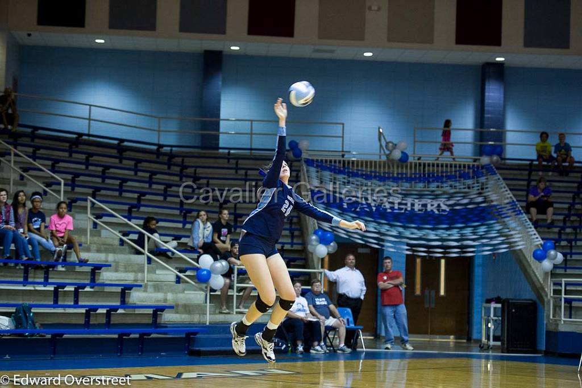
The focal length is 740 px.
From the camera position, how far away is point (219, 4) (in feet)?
70.6

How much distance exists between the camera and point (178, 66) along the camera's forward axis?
2288 cm

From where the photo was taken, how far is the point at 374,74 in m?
23.4

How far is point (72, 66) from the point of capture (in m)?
22.4

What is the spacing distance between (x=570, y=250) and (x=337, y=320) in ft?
21.4

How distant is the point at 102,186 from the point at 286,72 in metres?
8.22

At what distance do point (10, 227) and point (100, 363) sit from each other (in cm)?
347

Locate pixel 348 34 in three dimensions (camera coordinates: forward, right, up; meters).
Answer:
(21.70, 1.67, 4.64)

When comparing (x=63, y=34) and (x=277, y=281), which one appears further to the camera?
(x=63, y=34)

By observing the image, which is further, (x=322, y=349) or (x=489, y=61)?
(x=489, y=61)

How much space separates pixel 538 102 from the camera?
23.6 metres

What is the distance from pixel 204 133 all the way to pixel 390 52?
608cm

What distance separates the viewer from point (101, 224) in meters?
13.9

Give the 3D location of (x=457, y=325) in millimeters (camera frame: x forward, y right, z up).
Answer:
(20906, 4681, -3689)

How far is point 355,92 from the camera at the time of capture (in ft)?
76.6

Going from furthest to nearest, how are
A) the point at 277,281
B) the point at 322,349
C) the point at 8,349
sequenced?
the point at 322,349, the point at 8,349, the point at 277,281

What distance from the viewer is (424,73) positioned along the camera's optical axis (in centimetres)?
2352

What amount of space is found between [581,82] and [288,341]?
15.7m

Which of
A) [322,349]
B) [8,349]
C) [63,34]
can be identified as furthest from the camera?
[63,34]

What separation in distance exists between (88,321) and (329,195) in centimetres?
657

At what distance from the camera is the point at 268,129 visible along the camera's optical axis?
75.7 feet

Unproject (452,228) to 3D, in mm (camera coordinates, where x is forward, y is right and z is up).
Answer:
(15133, 3296, -701)

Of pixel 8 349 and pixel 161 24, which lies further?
pixel 161 24
